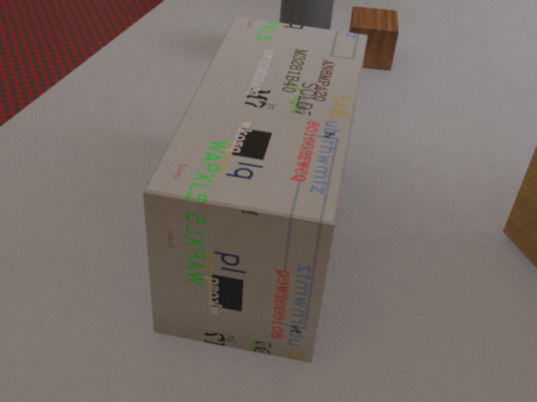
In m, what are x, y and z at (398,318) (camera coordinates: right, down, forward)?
(0.052, 0.047, 0.274)

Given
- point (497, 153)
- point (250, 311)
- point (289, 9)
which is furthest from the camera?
point (289, 9)

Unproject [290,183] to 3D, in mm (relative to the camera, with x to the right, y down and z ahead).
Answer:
(7, -6, 221)

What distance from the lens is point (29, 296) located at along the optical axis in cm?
27.1

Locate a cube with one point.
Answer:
(377, 34)

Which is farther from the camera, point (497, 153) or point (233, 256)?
point (497, 153)

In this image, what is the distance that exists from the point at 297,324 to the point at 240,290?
2.5 cm

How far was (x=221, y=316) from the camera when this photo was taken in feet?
0.811

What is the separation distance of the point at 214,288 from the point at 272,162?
4.9 cm

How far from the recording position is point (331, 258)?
298 millimetres

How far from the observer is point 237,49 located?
28.7 cm

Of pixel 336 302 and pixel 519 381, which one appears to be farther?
pixel 336 302

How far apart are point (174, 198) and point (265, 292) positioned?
0.157 feet

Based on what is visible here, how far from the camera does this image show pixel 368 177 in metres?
0.343

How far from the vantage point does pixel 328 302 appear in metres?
0.278

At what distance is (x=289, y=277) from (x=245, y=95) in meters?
0.075

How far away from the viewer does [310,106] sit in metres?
0.257

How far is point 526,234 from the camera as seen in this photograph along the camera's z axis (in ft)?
0.979
